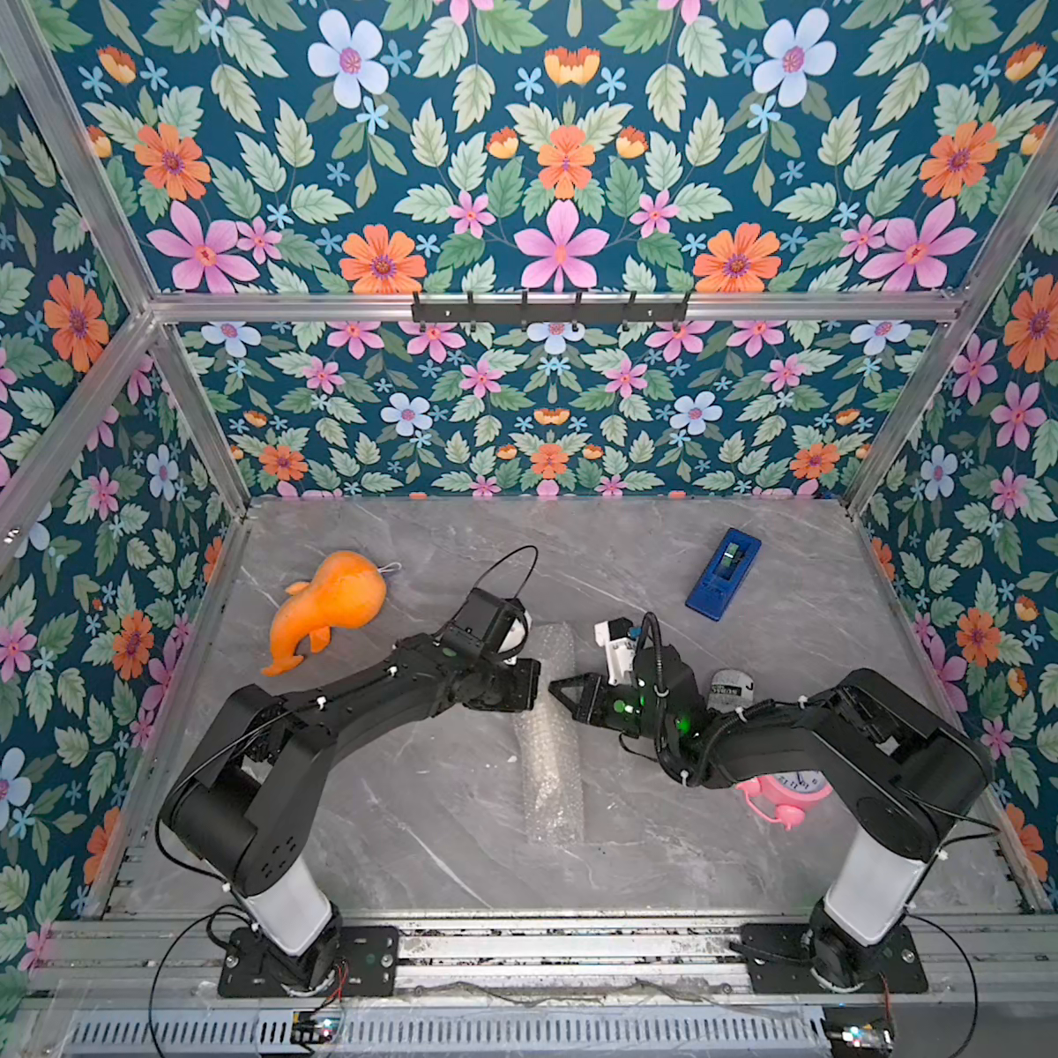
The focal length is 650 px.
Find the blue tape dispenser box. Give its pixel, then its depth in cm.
(711, 596), 102.5 cm
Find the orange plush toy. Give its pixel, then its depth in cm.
(346, 590), 99.9 cm
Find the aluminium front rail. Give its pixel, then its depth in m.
(76, 960), 0.768 m
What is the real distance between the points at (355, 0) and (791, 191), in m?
0.562
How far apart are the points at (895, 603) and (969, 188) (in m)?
0.640
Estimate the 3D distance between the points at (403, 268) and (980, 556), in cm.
93.9
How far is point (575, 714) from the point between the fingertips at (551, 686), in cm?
9.5
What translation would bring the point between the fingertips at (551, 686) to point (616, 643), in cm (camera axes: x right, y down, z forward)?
8.4, -6.8, -5.2
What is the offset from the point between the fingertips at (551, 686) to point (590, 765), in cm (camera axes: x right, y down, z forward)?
5.4, 10.9, -1.1
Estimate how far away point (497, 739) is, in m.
0.927
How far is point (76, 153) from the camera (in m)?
0.779
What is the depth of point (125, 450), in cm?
93.2
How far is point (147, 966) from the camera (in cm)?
76.4
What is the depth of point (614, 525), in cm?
119.2
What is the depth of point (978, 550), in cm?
95.0
